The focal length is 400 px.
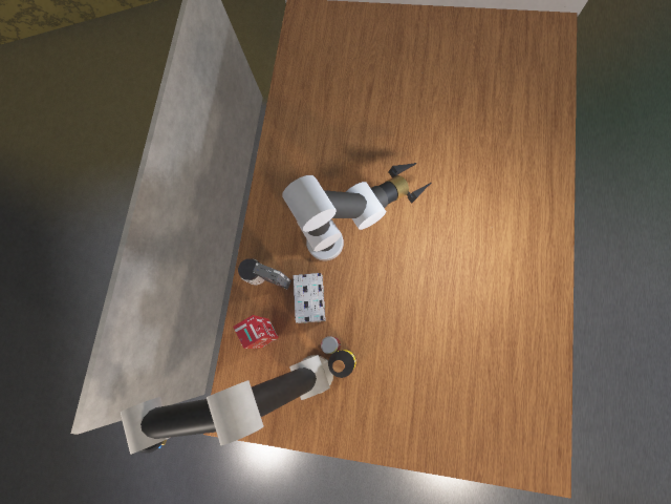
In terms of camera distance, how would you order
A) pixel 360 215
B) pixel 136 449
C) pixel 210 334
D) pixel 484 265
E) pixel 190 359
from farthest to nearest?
pixel 210 334 → pixel 190 359 → pixel 484 265 → pixel 360 215 → pixel 136 449

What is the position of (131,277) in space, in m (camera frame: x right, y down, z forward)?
(-0.691, 0.087, 1.358)

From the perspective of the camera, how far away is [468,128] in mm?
1491

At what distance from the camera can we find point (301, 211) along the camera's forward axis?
3.232 ft

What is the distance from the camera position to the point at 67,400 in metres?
2.156

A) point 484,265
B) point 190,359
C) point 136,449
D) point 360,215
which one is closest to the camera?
point 136,449

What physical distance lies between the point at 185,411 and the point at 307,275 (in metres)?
0.590

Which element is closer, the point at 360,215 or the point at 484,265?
the point at 360,215

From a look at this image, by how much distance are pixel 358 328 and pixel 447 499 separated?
3.810 ft

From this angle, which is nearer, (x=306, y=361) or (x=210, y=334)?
(x=306, y=361)

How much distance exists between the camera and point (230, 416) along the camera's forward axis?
81.5 centimetres

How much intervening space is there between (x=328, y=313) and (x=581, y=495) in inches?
61.68

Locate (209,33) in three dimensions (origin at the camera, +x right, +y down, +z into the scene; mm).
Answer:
(-536, -927, 1698)

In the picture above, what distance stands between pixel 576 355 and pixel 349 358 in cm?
146.1

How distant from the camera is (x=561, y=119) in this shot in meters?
1.470

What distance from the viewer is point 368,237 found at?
4.689 feet

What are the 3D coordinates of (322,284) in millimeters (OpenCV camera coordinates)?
(-45, 110, 1381)

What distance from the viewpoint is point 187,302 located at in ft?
5.860

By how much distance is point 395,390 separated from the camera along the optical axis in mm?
1309

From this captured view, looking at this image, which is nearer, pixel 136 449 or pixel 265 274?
pixel 136 449

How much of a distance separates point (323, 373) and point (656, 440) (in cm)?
178.4

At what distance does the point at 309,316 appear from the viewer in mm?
1325

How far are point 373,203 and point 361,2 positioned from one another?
1.003m
